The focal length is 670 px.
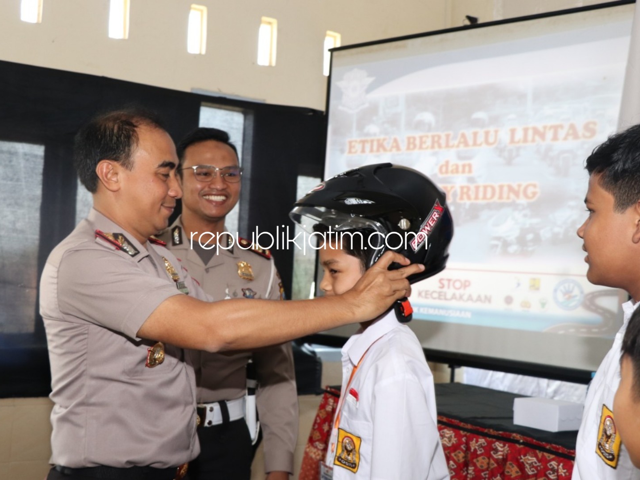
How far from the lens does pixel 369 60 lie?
3.74 m

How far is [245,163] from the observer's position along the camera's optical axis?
3.84m

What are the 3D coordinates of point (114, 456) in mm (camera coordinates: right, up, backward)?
(-519, -546, -1676)

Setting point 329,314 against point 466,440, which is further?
point 466,440

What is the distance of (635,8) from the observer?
2.75 m

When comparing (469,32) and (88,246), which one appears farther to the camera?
(469,32)

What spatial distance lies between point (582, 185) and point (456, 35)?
103cm

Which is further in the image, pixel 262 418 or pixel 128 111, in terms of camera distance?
pixel 262 418

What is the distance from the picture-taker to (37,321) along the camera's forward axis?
3.25 metres

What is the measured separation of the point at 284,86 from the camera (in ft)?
13.9

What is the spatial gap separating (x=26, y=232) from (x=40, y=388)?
0.77 m

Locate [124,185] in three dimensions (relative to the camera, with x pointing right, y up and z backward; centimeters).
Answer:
(-55, 15, -186)

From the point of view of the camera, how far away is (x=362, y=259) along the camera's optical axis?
165 cm

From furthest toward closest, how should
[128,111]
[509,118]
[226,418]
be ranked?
[509,118], [226,418], [128,111]

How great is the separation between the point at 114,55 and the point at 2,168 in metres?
0.92

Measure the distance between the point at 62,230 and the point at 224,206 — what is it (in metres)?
1.09

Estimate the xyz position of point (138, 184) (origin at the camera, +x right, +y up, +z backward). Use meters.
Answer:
(-0.51, 0.16, -1.86)

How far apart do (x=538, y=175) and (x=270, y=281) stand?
1331 mm

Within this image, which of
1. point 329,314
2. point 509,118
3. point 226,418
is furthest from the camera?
point 509,118

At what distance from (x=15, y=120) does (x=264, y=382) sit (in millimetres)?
1792

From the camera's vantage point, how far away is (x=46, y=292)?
1.75m

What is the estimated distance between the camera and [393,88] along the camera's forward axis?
143 inches

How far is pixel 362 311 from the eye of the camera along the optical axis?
154cm
